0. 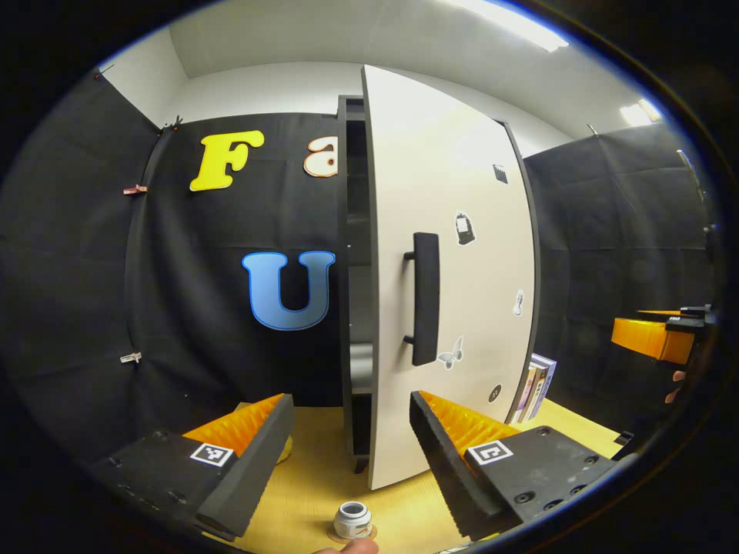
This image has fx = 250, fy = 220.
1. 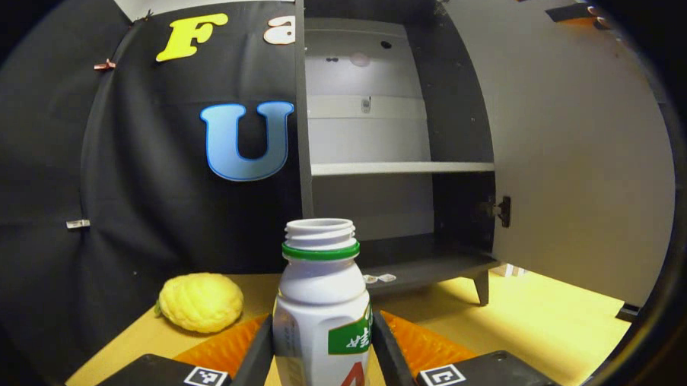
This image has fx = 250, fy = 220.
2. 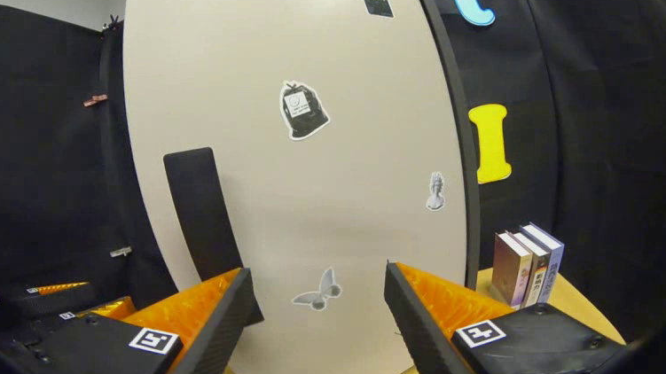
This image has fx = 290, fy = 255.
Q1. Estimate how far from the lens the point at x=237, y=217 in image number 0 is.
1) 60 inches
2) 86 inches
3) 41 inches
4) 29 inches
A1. 4)

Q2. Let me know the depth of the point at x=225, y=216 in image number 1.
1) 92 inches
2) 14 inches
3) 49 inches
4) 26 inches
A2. 4)

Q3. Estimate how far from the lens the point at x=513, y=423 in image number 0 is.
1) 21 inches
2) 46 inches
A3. 1)

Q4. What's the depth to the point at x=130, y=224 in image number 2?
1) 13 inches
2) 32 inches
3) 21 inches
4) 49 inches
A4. 2)

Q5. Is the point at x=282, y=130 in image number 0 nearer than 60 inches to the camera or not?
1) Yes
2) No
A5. 1)

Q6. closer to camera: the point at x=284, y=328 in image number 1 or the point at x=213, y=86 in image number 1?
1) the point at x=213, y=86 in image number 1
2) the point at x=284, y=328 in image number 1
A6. 2)

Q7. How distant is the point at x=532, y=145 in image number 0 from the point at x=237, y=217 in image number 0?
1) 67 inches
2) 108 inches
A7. 1)

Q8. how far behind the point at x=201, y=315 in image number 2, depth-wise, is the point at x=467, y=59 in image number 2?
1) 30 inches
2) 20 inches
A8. 1)

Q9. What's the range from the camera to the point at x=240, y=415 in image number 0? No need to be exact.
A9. 4 inches

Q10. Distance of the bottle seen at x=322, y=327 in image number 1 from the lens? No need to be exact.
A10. 4 inches

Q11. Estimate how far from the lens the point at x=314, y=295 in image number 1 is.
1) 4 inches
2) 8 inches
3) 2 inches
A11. 1)

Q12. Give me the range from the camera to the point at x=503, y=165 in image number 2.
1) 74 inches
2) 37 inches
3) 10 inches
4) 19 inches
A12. 2)

